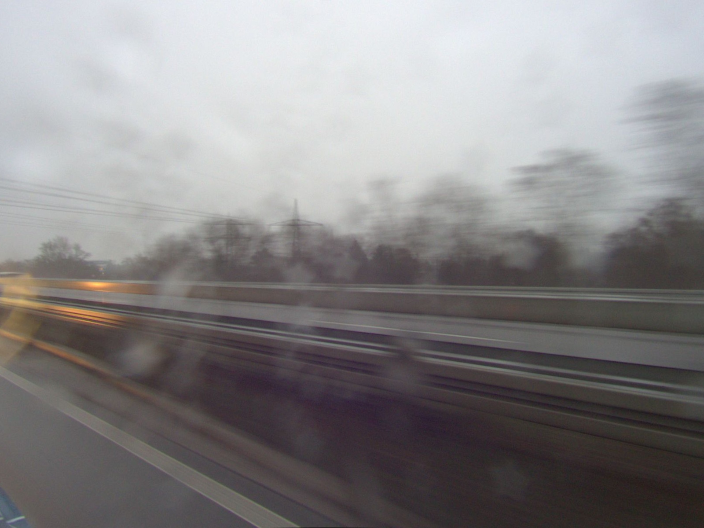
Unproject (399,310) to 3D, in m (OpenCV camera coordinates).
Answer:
(0.41, 0.40, 3.88)

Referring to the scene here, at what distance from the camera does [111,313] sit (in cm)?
817

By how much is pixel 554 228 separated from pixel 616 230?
607 centimetres

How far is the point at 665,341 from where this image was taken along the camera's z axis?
8.96ft

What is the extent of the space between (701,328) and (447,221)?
67.4ft

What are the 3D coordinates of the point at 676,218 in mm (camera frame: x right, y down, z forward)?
(12350, -1673, 17452)

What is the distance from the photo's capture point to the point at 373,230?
2425cm

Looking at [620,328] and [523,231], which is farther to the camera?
[523,231]

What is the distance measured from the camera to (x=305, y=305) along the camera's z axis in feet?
15.1

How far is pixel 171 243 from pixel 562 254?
34.3 meters

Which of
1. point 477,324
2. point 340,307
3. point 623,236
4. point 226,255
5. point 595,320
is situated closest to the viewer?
point 595,320

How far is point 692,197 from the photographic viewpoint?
54.7 feet

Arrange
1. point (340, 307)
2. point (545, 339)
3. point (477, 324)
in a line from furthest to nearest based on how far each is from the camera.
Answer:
1. point (340, 307)
2. point (477, 324)
3. point (545, 339)

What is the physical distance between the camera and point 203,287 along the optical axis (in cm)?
2980

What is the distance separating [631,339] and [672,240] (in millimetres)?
17213

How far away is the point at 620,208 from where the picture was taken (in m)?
18.3

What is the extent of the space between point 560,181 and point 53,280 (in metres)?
20.9

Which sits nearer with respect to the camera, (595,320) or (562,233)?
(595,320)

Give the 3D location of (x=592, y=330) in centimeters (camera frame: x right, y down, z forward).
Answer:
(159, 43, 299)

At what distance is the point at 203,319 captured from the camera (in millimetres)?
13573

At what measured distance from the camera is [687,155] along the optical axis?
1675 cm

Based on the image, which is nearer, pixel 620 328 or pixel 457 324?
pixel 620 328

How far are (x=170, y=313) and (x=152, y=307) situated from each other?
0.37 metres
